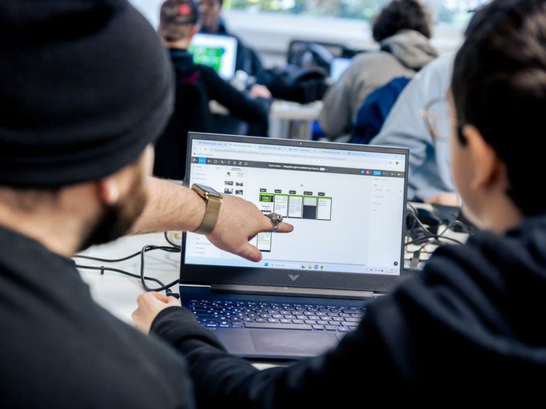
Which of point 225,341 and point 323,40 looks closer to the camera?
point 225,341

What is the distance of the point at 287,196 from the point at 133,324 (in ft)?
1.45

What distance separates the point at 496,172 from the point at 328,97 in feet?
9.78

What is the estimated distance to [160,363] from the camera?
0.73 m

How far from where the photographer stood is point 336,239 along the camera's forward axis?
4.87 feet

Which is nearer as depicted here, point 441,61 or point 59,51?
point 59,51

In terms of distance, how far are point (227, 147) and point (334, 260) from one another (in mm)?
332

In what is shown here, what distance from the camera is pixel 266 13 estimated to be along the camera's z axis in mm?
6531

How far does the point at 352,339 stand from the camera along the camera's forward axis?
773mm

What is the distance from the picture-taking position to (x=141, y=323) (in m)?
1.19

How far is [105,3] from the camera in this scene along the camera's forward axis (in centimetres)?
74

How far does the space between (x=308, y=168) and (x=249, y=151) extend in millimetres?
132

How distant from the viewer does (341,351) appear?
0.78 metres

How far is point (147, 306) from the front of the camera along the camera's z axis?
1208mm

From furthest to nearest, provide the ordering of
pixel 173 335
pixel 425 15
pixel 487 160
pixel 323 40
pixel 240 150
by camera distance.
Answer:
pixel 323 40, pixel 425 15, pixel 240 150, pixel 173 335, pixel 487 160

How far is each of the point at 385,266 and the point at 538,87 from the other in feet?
2.72

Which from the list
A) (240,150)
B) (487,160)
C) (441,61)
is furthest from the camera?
(441,61)

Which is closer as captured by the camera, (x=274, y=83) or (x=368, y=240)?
(x=368, y=240)

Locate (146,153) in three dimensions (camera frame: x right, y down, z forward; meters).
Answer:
(-0.15, -0.06, 0.83)

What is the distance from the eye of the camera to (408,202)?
221 centimetres

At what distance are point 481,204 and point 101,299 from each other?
81 centimetres

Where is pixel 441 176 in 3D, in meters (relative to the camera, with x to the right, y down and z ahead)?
(0.64, -0.10, 2.62)

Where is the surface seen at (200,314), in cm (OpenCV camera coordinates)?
(-14, 20, 129)
